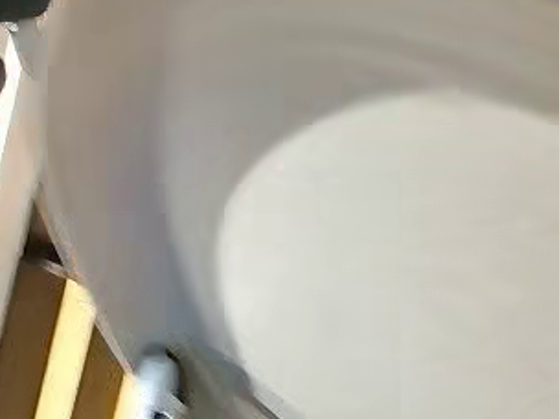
Question: Need depth of point <390, 226> from the camera.
Answer: 17.6 cm

Question: Find the distance between point <114, 46> and the camera.
Answer: 15.4 cm

Question: Give me the difference in range between point <547, 269> and point <271, 46>, the first being farther.
Answer: 2.8 cm

Question: Taking 30 cm as the threshold, is point <458, 282> beyond it from the camera?
Answer: no

Question: Let me know the depth of point <376, 208>.
Answer: 17.5 cm

Question: I want to know how far point <449, 11> is from the camera.
Answer: 12.0 cm

